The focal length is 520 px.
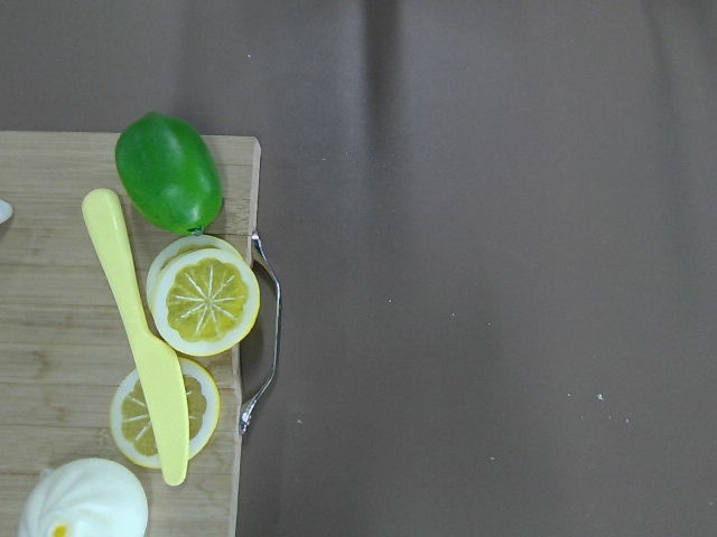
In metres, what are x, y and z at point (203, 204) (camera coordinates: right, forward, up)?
(-0.084, 0.277, 0.034)

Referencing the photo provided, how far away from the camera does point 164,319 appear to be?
28.0cm

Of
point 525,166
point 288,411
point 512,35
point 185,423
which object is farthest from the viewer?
point 512,35

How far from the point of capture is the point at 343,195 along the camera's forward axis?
33.3 centimetres

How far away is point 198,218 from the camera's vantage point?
0.278m

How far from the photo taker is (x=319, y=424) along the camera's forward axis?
30.1 cm

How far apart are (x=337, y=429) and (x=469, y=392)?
8.1cm

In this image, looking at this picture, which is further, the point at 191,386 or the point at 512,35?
the point at 512,35

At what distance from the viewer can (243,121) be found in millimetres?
344

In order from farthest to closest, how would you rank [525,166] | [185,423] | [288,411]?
[525,166], [288,411], [185,423]

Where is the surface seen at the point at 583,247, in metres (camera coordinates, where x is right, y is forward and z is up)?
(0.141, 0.328, 0.012)

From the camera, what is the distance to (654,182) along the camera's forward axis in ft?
1.111

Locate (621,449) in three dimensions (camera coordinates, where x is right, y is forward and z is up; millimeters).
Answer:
(152, 301, -106)

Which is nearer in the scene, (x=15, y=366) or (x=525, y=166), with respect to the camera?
(x=15, y=366)

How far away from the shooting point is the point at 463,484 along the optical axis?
295mm

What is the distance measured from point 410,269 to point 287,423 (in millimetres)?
118

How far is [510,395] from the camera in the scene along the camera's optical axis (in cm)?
30.7

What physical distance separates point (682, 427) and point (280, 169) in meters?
0.291

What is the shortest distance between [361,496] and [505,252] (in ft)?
0.557

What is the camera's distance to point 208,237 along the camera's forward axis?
30.0 centimetres

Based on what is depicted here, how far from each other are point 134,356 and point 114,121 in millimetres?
162

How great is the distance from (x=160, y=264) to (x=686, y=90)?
0.363m

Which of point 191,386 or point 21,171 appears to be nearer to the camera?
point 191,386
